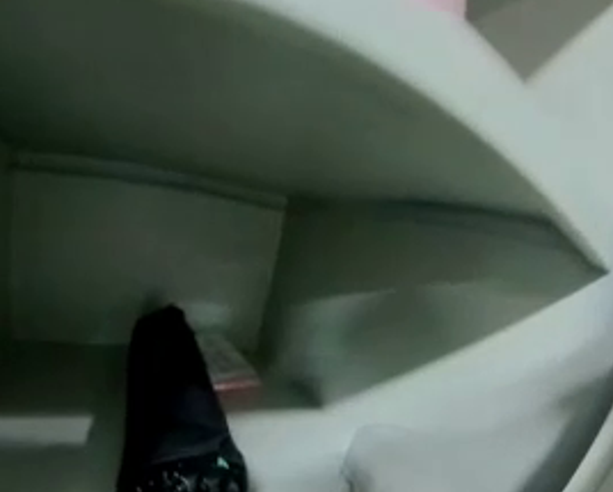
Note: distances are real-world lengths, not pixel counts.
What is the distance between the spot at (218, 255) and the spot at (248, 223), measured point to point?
1.9 in.
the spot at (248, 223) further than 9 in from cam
Yes.
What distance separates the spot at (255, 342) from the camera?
16.0 in.
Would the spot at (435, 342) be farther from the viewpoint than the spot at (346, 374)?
No.
